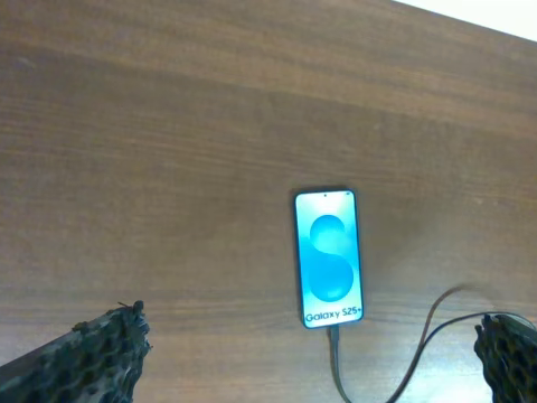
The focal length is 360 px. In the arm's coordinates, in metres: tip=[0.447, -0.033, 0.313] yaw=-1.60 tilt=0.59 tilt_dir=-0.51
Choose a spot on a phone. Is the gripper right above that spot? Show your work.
Phone: at (324, 208)
Going straight down, the gripper lands at: (231, 249)
Error right in the picture ~ 0.106 m
Error up in the picture ~ 0.048 m
Picture right, in the arm's axes = (cos(yaw), sin(yaw)) = (cos(-1.60), sin(-1.60)) = (-0.029, -1.000)
Picture up, in the arm's axes = (-sin(yaw), cos(yaw)) = (1.000, -0.029)
Move = error right * picture right + error up * picture up = 0.106 * (-0.029, -1.000) + 0.048 * (1.000, -0.029) = (0.045, -0.107) m
Goal = tip + move = (0.447, -0.033) + (0.045, -0.107) = (0.492, -0.140) m
Length of the move = sqrt(0.045**2 + (-0.107)**2) = 0.116 m
Lined up (within 0.02 m)? 0.116 >= 0.02, so no
